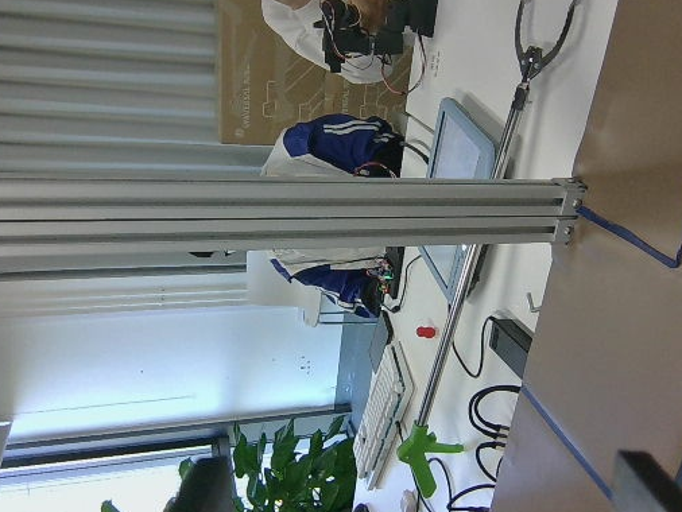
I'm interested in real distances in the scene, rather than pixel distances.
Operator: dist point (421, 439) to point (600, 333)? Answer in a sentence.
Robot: It comes to 508 mm.
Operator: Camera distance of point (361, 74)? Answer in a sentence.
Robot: Point (361, 74) sits about 1319 mm away.
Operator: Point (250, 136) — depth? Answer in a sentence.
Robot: The camera is 3000 mm from point (250, 136).
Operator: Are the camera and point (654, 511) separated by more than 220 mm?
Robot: no
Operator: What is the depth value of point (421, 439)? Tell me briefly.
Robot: Roughly 1053 mm from the viewpoint.
